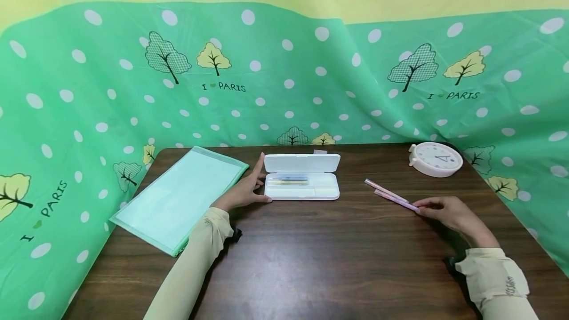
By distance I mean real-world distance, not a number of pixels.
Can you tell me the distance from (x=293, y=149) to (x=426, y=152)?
15.84 inches

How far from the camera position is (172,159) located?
68.5cm

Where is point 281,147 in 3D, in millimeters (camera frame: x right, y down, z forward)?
(14, -51, 728)

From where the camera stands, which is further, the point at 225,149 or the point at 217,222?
the point at 225,149

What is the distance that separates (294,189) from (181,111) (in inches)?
16.44

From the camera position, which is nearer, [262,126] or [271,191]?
[271,191]

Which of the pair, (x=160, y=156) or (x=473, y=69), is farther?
(x=160, y=156)

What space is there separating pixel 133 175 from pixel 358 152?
717 millimetres

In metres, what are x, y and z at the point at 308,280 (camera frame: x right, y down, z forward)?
(0.065, 0.276, 0.429)

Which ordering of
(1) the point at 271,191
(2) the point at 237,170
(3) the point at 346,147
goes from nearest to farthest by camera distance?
(1) the point at 271,191
(2) the point at 237,170
(3) the point at 346,147

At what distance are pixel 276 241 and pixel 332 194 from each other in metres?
0.199

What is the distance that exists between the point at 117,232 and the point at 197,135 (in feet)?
1.211

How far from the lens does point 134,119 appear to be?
0.588m

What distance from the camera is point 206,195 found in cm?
59.8

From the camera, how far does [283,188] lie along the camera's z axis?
0.579 m

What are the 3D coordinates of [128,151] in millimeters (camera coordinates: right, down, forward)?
(-421, -28, 585)

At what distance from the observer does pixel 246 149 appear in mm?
733

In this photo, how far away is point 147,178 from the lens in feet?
2.110

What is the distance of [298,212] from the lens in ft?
1.764

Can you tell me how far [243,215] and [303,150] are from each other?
0.311 m

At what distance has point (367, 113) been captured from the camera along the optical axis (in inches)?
22.61

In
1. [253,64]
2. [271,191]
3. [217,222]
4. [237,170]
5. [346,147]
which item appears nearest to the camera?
[217,222]

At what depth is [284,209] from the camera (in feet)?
1.793
